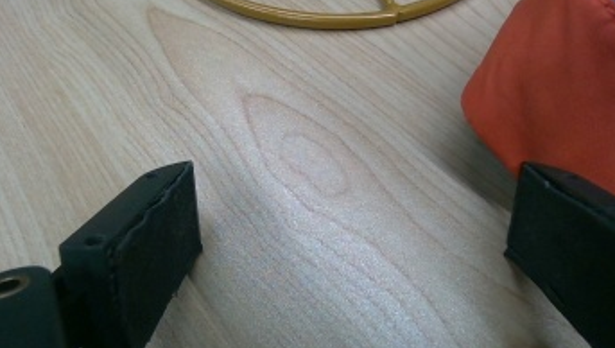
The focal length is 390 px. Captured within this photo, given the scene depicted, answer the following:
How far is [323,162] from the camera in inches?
4.39

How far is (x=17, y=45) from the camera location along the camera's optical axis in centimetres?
13.6

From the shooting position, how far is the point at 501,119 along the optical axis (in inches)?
3.57

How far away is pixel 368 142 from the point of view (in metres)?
0.114

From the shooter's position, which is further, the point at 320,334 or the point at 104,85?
the point at 104,85

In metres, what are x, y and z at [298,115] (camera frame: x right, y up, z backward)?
(-0.003, 0.018, -0.119)

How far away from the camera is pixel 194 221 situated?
0.087 meters

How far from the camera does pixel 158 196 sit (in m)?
0.073

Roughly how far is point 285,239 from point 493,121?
0.194 ft

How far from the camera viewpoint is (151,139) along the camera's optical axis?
0.384ft

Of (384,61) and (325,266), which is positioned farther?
(384,61)

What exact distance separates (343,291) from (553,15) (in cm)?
7.9

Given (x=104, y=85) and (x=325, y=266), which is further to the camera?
(x=104, y=85)

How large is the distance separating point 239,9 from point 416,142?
0.256ft

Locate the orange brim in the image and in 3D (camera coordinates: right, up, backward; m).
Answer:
(587, 95), at (0.061, 0.017, -0.081)

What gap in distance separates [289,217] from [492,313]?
5.4 centimetres

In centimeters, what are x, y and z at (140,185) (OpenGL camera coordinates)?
(-3.2, -0.2, -7.7)

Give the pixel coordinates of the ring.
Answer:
(327, 15)

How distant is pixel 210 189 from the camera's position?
109 millimetres
